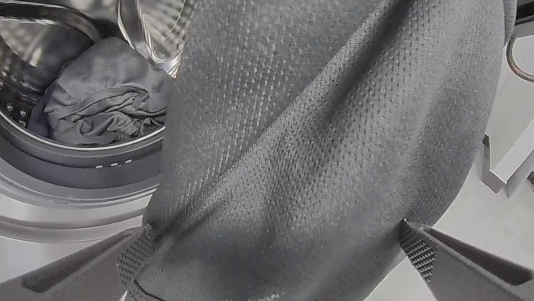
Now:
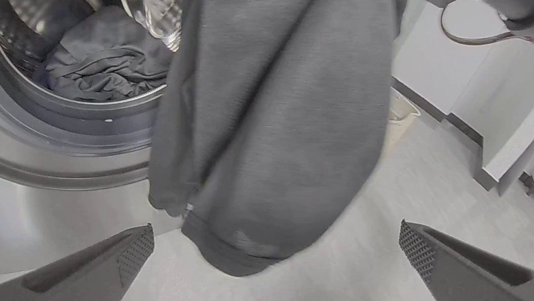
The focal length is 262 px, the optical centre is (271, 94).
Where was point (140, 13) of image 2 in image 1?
[140, 40]
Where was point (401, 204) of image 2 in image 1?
hidden
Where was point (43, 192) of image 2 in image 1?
[50, 246]
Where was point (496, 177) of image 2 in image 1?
[504, 179]
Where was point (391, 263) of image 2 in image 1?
[404, 276]
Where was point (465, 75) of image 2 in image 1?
hidden
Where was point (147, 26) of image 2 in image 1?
[148, 54]
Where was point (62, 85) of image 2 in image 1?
[63, 129]
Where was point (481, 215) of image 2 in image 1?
[491, 220]
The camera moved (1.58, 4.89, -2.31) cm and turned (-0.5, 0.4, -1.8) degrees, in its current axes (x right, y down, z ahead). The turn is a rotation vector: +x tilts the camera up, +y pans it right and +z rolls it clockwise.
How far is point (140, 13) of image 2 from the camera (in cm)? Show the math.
Match in image 1: (140, 40)
Lens distortion: too large to triangulate
Depth by eye ≈ 50.3 cm
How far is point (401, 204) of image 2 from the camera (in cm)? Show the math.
Match in image 1: hidden, so can't triangulate
Depth by eye ≈ 94.2 cm
